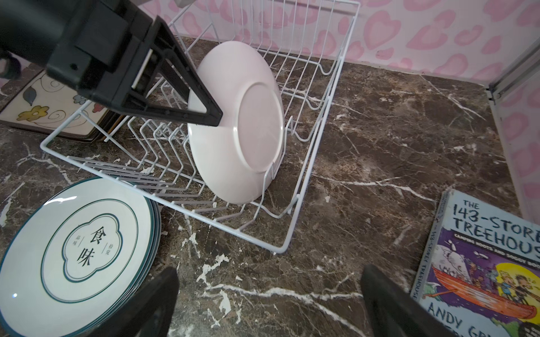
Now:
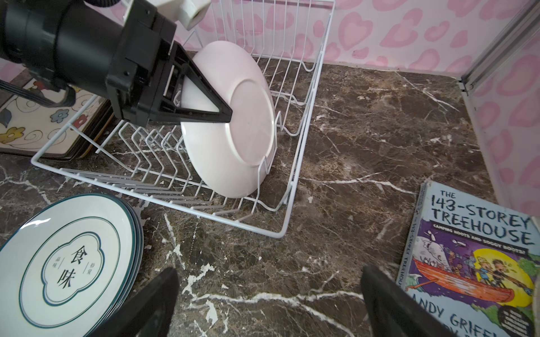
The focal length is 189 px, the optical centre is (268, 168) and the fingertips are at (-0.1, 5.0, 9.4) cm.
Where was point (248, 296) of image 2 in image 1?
[262, 290]
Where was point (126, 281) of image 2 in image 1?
[143, 265]
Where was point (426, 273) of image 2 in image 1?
[445, 283]
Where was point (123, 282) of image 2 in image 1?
[140, 266]
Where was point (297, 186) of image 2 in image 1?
[314, 185]
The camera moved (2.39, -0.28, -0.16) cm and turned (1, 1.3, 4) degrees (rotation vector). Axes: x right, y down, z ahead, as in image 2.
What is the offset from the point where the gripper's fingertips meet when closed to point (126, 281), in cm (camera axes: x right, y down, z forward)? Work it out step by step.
In image 1: (143, 265)
Lens distortion: small
With the camera's turn undone = (143, 265) rotated by (-1, -1.3, -4) degrees = (143, 280)
Parallax in x = 143 - 126 = 17 px
Pixels from centre = 143 - 268 = -125 px
Depth = (focal length × move right - pixels from centre × move ahead) / parallax = (189 × 2.39 - (-125) × (-0.16)) / 17 = (451.71 - 20) / 17 = 431.71 / 17 = 25.4 cm
Right of the camera ≈ -19.1 cm
Down from the camera ≈ 14.2 cm
From the fingertips = (right, down, depth) - fingertips = (-19.1, 14.2, 25.4) - (-0.1, 5.0, 9.4) = (-19.0, 9.2, 16.0) cm
Would closing now pinch that exact spot? no
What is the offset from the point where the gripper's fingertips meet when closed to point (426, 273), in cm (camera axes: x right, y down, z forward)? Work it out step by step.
In image 1: (445, 283)
Lens distortion: small
With the camera's turn undone = (445, 283) rotated by (-1, -1.3, -4) degrees = (446, 273)
Parallax in x = 446 - 426 = 20 px
Pixels from centre = 446 - 268 = 178 px
Depth = (focal length × move right - pixels from centre × move ahead) / parallax = (189 × 2.39 - 178 × (-0.16)) / 20 = (451.71 - (-28.48)) / 20 = 480.19 / 20 = 24.0 cm
Right of the camera ≈ 20.2 cm
Down from the camera ≈ 12.5 cm
From the fingertips = (right, down, depth) - fingertips = (20.2, 12.5, 24.0) - (-0.1, 5.0, 9.4) = (20.3, 7.5, 14.6) cm
Would closing now pinch that exact spot? no
